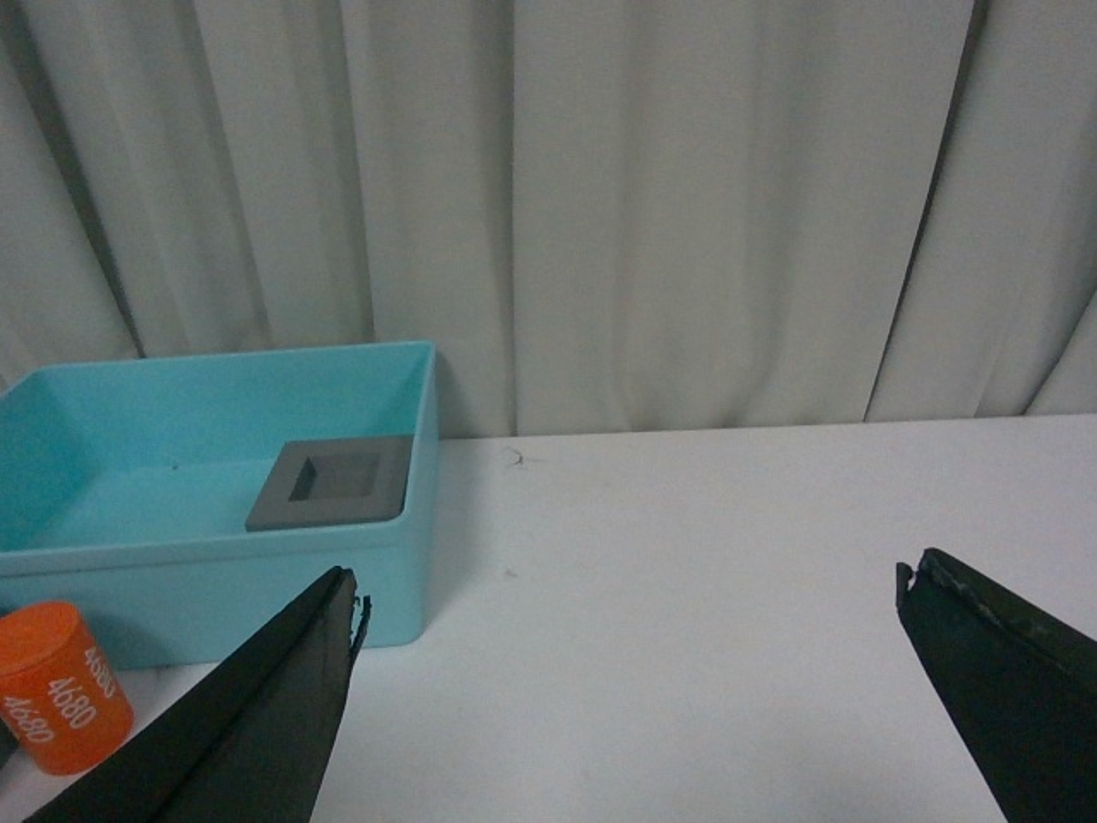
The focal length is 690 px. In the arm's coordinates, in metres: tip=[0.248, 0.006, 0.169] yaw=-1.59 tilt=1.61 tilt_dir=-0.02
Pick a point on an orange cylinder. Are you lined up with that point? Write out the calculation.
Orange cylinder: at (65, 710)
Going straight down, the gripper lands: below the picture
Gap right in the picture ≈ -0.252 m
Gap up in the picture ≈ 0.149 m
Picture right, in the arm's axes = (cos(yaw), sin(yaw)) = (cos(-1.59), sin(-1.59)) = (-0.019, -1.000)
Picture up, in the arm's axes = (-sin(yaw), cos(yaw)) = (1.000, -0.019)
Move = gap right × picture right + gap up × picture up = -0.252 × (-0.019, -1.000) + 0.149 × (1.000, -0.019) = (0.154, 0.249) m
Target = tip + move = (0.248, 0.006) + (0.154, 0.249) = (0.402, 0.255) m
Length of the move = √(0.154² + 0.249²) = 0.293 m
Lined up (within 0.02 m)? 0.293 ≥ 0.02, so no
